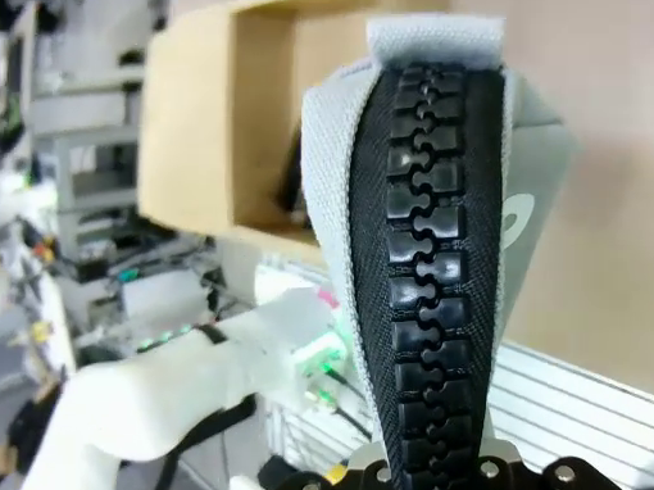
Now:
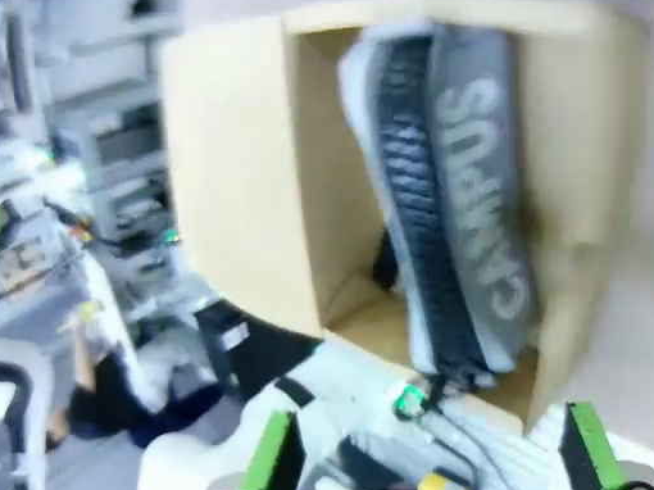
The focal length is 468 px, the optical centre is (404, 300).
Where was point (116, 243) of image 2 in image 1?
[74, 263]
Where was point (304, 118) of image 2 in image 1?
[246, 68]
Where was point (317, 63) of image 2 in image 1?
[261, 35]
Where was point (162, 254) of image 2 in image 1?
[115, 289]
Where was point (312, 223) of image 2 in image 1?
[240, 143]
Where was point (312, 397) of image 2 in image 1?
[226, 338]
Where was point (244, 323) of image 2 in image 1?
hidden
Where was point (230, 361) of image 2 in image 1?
hidden
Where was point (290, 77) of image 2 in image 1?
[242, 38]
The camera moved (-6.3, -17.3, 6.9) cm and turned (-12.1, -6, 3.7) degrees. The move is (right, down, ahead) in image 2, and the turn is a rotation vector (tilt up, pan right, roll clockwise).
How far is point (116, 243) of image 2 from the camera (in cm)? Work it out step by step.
In image 1: (74, 263)
Lens distortion: too large to triangulate
Depth by eye: about 156.8 cm
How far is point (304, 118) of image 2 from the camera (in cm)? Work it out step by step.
In image 1: (246, 68)
Lens distortion: too large to triangulate
Depth by eye: about 28.1 cm
